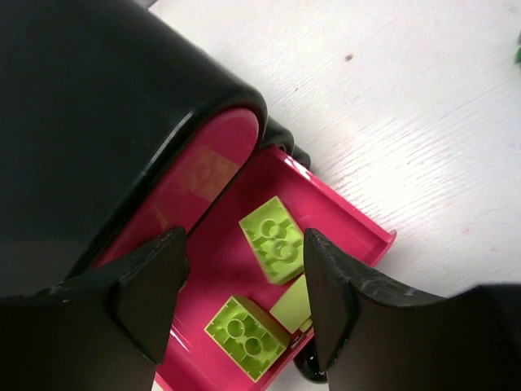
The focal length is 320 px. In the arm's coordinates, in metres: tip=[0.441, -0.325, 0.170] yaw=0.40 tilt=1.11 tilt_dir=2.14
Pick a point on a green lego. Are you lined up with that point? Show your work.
Green lego: at (275, 238)
Where the gripper would land if it went straight down: (276, 242)
Offset right in the picture: about 0.000 m
Offset up in the picture: about 0.002 m
Picture right, in the arm's axes = (cos(yaw), sin(yaw)) = (cos(0.40), sin(0.40)) = (0.921, 0.389)
Picture up, in the arm's axes = (-sin(yaw), cos(yaw)) = (-0.389, 0.921)
Move = offset right * picture right + offset up * picture up = 0.000 * (0.921, 0.389) + 0.002 * (-0.389, 0.921) = (-0.001, 0.002) m
New position = tip + move = (0.441, -0.325) + (-0.001, 0.002) = (0.440, -0.323) m
Length of the move = sqrt((-0.001)^2 + 0.002^2) = 0.002 m
Lined up (within 0.02 m)? 0.002 < 0.02, so yes
